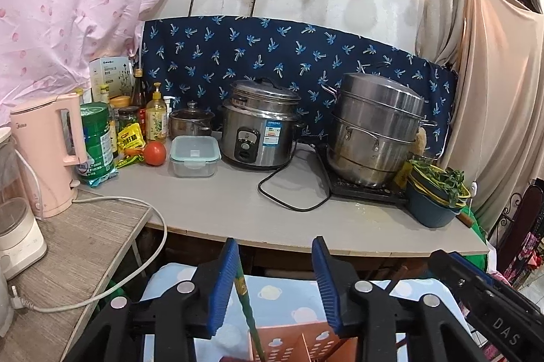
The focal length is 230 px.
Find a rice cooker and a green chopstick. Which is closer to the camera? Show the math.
Rice cooker: pixel (259, 125), depth ~ 65.9 cm
Green chopstick: pixel (248, 308), depth ~ 17.8 cm
Comparison: 17.8 < 65.9
Closer to the camera: green chopstick
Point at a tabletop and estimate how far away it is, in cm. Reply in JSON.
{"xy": [273, 209], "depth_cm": 57.9}
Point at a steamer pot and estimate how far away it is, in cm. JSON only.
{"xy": [375, 129], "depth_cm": 58.3}
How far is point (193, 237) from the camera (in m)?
0.502
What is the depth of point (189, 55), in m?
0.820
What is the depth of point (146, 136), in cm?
75.1
